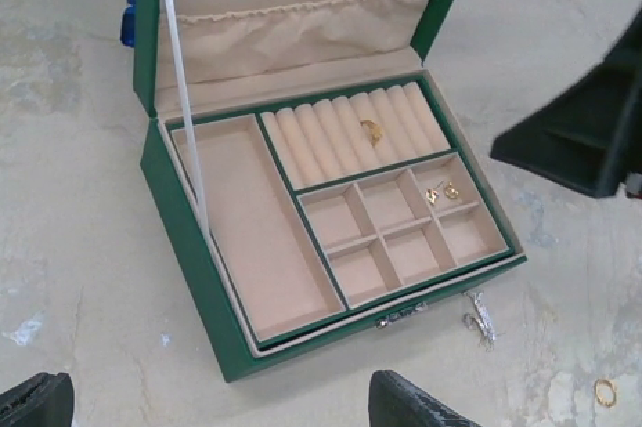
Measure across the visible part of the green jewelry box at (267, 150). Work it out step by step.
Real span ~ 23.7 cm
Opposite edges: (143, 171), (453, 121)
Span in the image = sqrt((453 - 143)**2 + (171 - 121)**2) = 314 px
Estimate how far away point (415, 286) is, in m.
0.391
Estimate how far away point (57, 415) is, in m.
0.135
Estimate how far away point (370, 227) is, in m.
0.405
